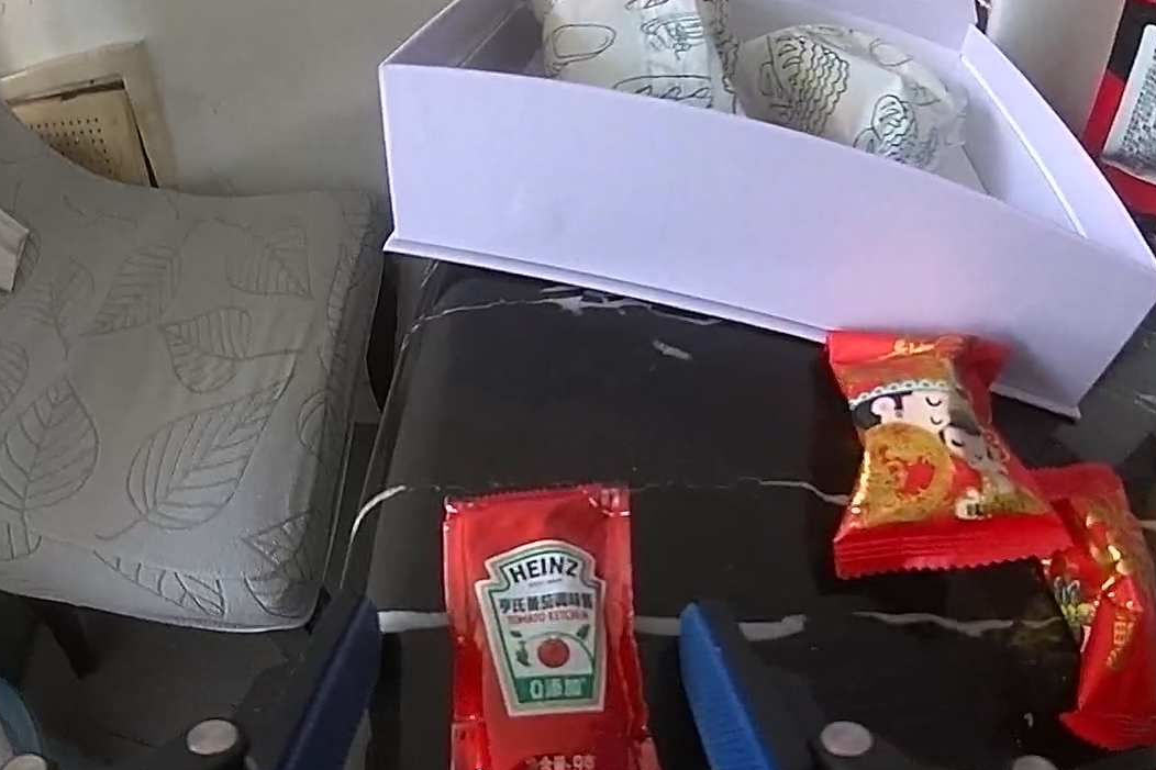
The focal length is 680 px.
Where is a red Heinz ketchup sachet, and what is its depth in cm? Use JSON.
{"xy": [549, 737], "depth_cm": 10.4}
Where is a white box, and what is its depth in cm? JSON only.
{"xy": [732, 216], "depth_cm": 15.4}
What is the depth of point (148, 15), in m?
0.548
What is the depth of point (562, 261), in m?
0.180
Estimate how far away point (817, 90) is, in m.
0.211
